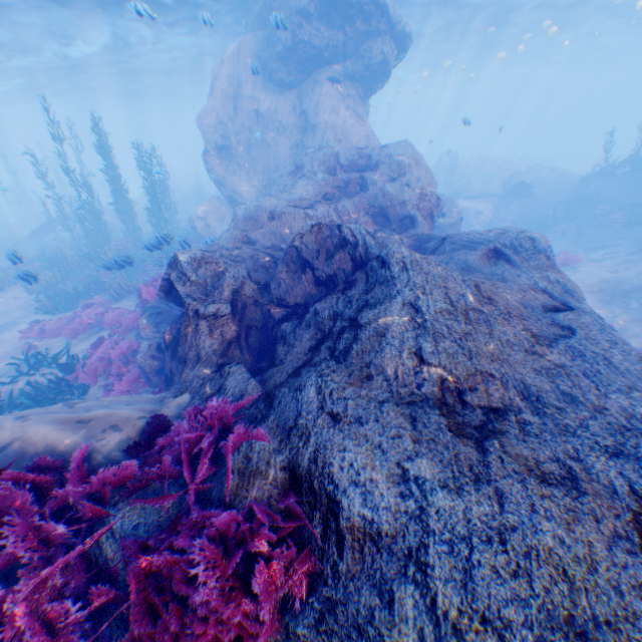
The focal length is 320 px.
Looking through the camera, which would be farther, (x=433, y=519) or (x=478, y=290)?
(x=478, y=290)

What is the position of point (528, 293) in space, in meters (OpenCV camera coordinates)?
(3.45, -0.46, 5.34)

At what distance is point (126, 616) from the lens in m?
2.74

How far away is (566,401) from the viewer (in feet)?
11.1

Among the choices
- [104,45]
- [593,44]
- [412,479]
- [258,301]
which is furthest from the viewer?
[593,44]

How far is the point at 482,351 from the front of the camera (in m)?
3.85

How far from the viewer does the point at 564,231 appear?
65.8 ft

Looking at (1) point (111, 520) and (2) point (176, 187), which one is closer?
(1) point (111, 520)

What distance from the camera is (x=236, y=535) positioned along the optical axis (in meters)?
2.67

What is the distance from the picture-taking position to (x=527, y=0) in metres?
21.4

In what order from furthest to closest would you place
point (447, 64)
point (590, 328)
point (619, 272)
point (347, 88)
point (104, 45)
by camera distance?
point (447, 64) → point (104, 45) → point (347, 88) → point (619, 272) → point (590, 328)

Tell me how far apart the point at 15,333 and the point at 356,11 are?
64.9 ft

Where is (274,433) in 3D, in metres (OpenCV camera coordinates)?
(-0.49, 1.18, 3.37)

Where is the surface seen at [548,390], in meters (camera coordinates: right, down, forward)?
(2.48, 0.76, 3.50)

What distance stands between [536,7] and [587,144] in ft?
237

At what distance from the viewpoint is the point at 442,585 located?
2.17m

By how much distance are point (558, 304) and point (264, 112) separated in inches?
674

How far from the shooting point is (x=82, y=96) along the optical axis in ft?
120

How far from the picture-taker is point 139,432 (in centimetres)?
388

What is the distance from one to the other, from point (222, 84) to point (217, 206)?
20.3ft

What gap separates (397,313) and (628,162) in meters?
26.7

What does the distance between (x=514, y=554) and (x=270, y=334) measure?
473cm
